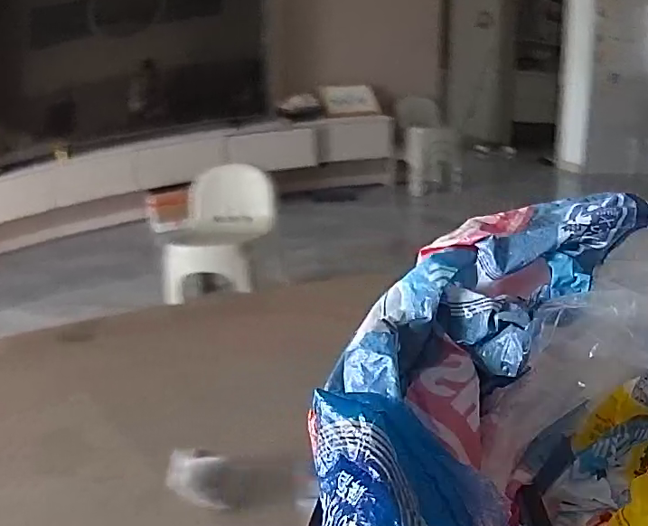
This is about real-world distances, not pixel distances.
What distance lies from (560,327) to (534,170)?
12.926ft

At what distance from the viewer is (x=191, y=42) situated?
262.3 centimetres

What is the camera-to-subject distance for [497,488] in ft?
0.304

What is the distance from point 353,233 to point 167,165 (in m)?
1.012

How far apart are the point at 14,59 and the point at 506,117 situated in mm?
3763

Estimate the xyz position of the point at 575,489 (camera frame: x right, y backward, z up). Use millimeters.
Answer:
(52, -100, -46)

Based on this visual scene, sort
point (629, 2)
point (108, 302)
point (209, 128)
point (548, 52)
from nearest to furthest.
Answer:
1. point (108, 302)
2. point (209, 128)
3. point (629, 2)
4. point (548, 52)

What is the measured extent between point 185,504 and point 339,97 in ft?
9.160

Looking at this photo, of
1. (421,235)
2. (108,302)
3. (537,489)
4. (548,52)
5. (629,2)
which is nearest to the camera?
(537,489)

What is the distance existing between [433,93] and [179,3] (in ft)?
5.140

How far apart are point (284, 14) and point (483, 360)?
304.4 cm

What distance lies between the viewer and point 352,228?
2494 millimetres

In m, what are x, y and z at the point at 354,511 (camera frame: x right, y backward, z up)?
(0.004, -0.074, -0.035)

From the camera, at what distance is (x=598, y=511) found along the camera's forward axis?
0.100 m

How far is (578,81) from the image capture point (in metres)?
3.576

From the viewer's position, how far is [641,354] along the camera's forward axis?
0.332 ft

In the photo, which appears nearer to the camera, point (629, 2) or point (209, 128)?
point (209, 128)

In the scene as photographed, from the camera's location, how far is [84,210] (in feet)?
8.782

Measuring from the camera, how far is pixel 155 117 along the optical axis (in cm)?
267.5

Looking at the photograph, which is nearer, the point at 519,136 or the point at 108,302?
the point at 108,302

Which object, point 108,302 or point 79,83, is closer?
point 108,302

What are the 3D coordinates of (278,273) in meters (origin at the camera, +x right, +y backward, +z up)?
(-0.138, -1.706, -0.029)

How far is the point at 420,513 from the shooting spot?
0.241 ft
